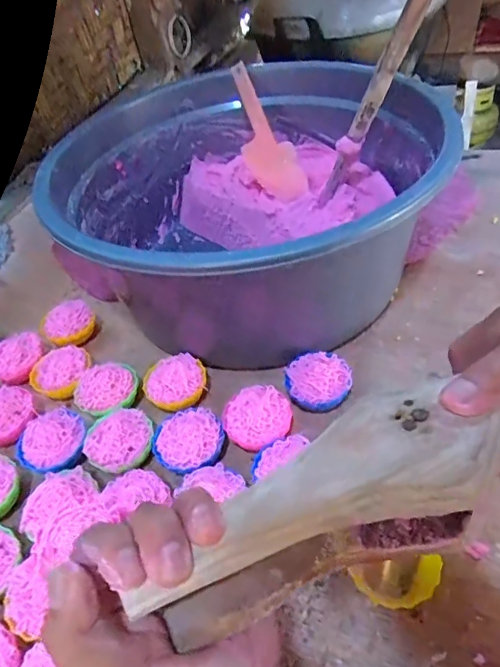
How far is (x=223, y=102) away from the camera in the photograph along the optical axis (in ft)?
2.02

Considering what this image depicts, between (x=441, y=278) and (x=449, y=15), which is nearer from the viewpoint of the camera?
(x=441, y=278)

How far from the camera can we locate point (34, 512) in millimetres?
375

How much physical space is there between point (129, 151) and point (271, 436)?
390 millimetres

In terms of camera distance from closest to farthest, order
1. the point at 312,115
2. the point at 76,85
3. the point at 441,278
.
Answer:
the point at 441,278
the point at 312,115
the point at 76,85

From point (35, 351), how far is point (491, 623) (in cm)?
46.5

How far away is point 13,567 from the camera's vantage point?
355mm

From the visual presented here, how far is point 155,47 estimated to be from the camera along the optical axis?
1081mm

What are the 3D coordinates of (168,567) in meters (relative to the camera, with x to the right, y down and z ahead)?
(-0.031, 0.087, 0.179)

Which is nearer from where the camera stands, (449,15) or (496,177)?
(496,177)

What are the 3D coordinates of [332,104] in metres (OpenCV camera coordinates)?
(0.100, -0.279, 0.583)

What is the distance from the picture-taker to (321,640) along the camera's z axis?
321 mm

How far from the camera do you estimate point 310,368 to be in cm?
43.9

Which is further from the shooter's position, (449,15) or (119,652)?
(449,15)

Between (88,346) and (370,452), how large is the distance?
403 mm

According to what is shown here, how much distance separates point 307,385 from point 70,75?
86.1cm

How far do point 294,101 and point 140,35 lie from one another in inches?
26.08

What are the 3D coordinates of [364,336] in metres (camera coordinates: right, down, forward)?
(0.119, 0.003, 0.499)

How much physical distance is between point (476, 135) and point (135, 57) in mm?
1638

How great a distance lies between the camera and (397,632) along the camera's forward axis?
31.8 cm

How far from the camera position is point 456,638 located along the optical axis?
1.017ft

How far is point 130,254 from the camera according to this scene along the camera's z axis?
358mm

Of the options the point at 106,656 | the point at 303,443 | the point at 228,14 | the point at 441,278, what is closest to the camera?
the point at 106,656
